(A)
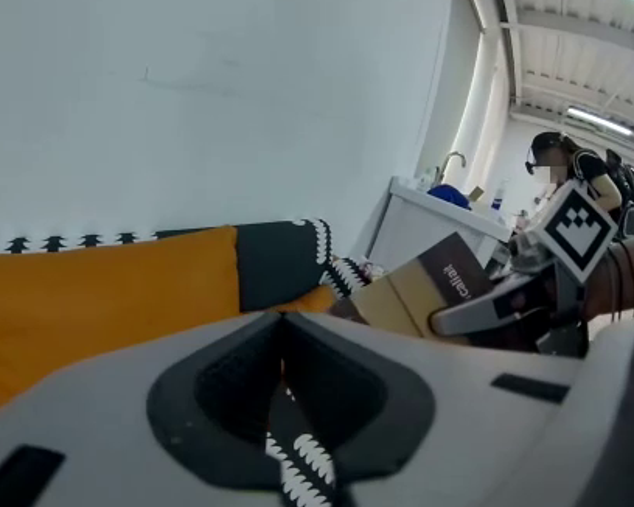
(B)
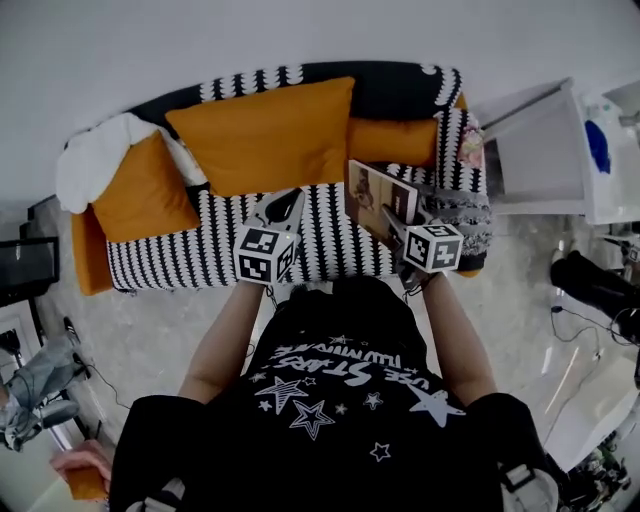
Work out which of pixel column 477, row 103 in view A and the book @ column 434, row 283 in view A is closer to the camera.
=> the book @ column 434, row 283 in view A
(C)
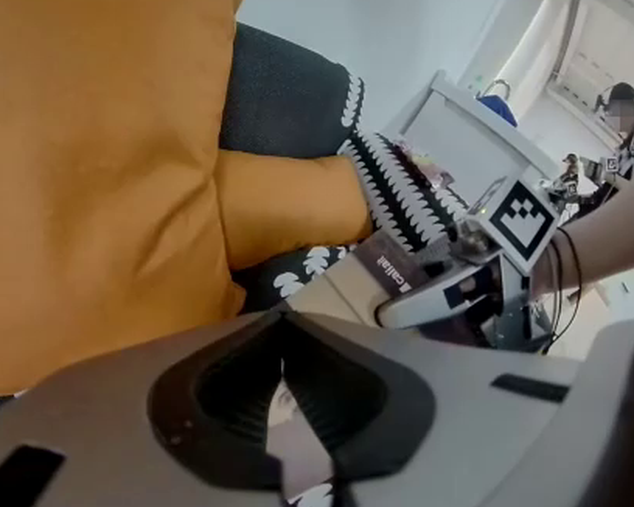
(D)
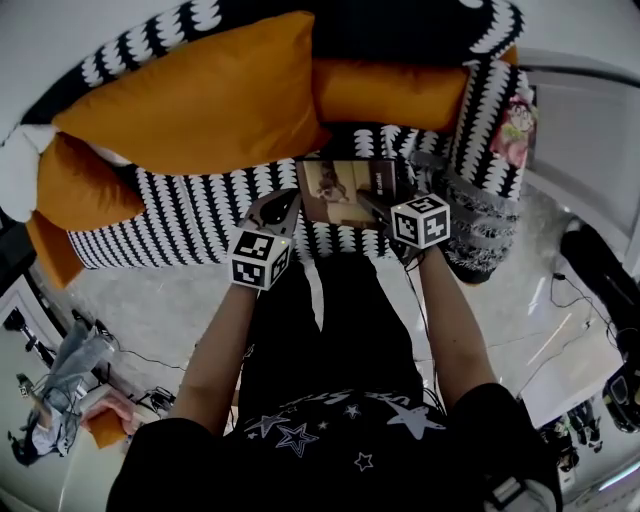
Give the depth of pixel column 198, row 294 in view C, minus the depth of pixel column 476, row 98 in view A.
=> -67.5 inches
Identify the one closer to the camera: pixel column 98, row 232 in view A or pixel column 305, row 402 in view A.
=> pixel column 305, row 402 in view A
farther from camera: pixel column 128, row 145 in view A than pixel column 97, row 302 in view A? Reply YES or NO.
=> YES
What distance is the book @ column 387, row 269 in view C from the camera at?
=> 9.4 inches
